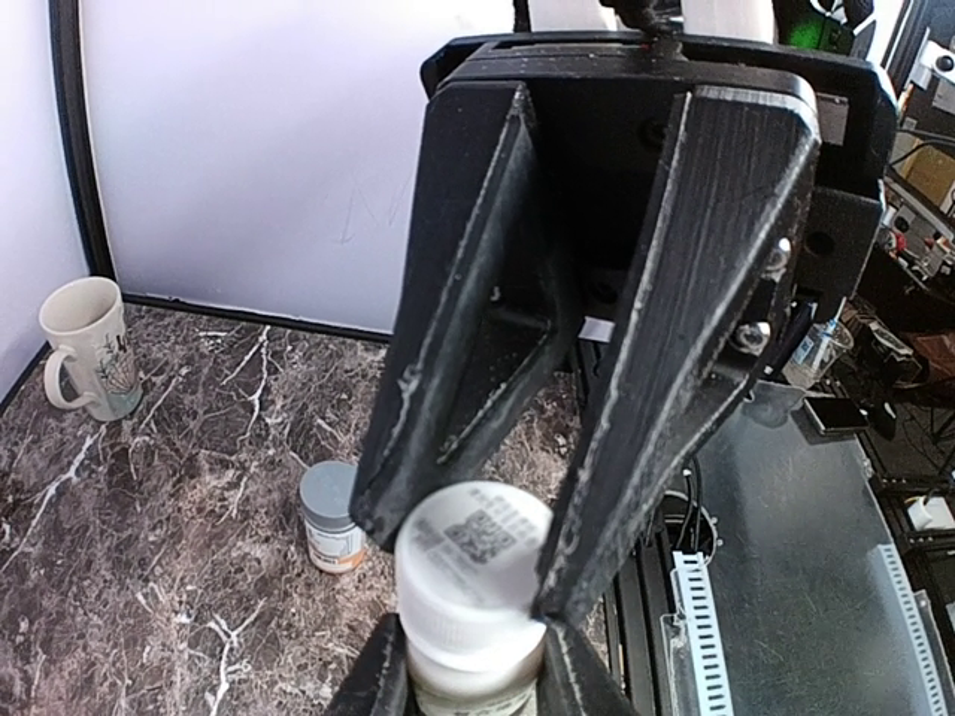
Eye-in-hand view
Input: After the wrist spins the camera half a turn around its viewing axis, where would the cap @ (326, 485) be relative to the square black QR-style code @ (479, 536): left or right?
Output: Right
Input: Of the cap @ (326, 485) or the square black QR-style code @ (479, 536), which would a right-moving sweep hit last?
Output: The square black QR-style code
